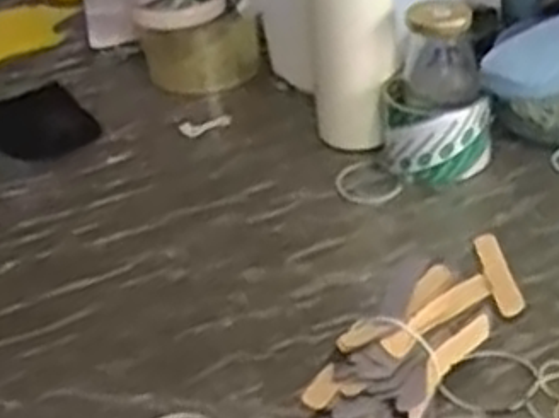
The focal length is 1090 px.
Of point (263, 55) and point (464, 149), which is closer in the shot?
point (464, 149)

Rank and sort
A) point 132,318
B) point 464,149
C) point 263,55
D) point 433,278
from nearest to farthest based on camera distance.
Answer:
point 433,278
point 132,318
point 464,149
point 263,55

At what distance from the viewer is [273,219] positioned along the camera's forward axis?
80.2cm

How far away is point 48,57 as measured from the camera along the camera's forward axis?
1066mm

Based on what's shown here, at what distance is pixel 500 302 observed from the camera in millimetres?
680

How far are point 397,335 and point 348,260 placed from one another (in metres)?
0.15

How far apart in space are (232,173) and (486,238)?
21.9cm

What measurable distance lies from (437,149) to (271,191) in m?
0.13

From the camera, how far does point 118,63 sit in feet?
3.42

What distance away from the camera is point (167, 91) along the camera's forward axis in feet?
3.23

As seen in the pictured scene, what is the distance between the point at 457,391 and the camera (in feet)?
2.05

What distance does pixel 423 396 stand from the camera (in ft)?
1.90

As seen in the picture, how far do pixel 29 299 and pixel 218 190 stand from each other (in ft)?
0.56

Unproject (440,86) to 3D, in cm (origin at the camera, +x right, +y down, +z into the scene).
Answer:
(12.3, -9.4, 82.1)

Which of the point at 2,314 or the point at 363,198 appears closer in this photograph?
the point at 2,314

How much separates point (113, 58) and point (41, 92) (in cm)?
8.0

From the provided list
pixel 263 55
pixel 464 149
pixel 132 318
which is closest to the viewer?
pixel 132 318

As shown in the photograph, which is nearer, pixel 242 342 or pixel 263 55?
pixel 242 342

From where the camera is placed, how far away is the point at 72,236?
80.1 centimetres

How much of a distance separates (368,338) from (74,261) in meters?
0.26

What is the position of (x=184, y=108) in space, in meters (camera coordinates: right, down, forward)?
(-0.082, -0.088, 0.952)

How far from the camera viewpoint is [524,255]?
2.397 ft

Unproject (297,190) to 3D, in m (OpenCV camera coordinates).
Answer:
(0.014, -0.014, 0.819)
